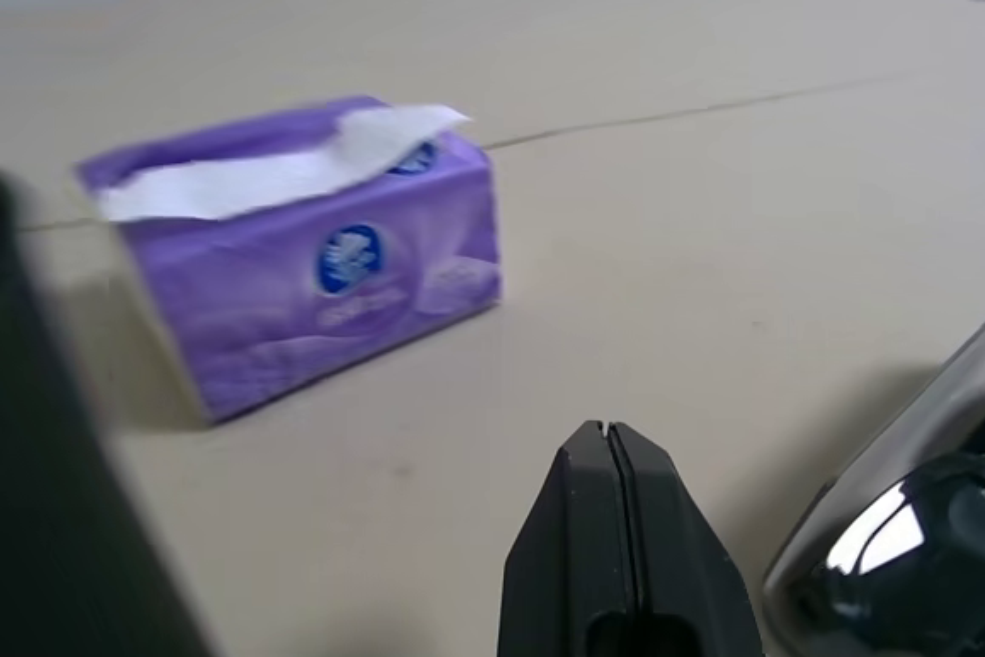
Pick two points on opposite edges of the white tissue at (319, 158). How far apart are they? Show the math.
True size ≈ 11.8 cm
Edges: (107, 218), (466, 117)
Apparent size = √((466 - 107)² + (218 - 117)²) = 373 px
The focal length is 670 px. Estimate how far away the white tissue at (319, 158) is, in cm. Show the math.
Depth = focal length · true size / apparent size = 670 · 11.8 / 373 = 21.2 cm
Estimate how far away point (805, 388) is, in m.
0.235
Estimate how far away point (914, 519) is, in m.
0.162
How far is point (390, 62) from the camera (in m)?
0.501
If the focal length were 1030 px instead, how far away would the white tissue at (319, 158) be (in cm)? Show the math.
Depth = focal length · true size / apparent size = 1030 · 11.8 / 373 = 32.6 cm
